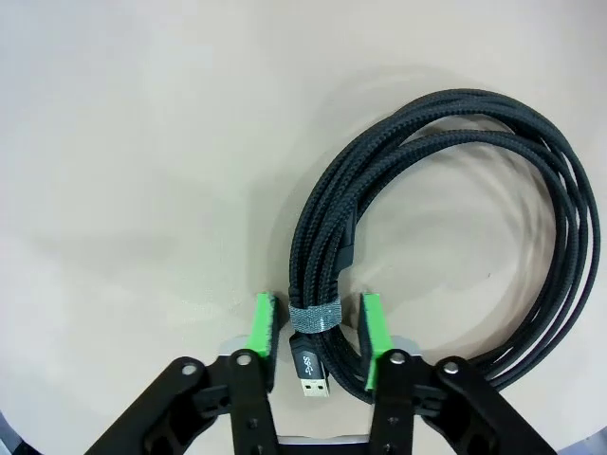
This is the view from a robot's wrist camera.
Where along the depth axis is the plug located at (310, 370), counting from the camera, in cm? 14.4 cm
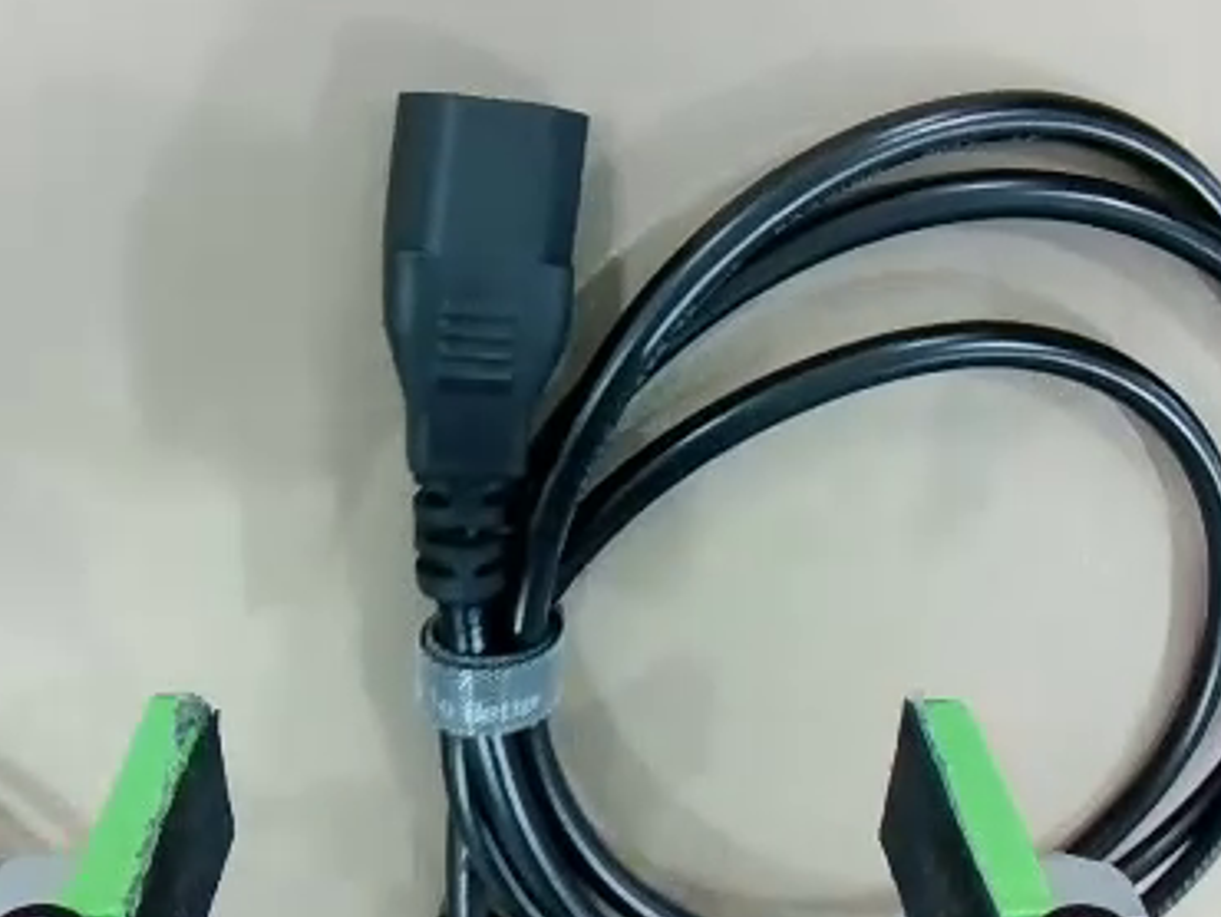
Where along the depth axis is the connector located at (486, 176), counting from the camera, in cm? 13.2 cm
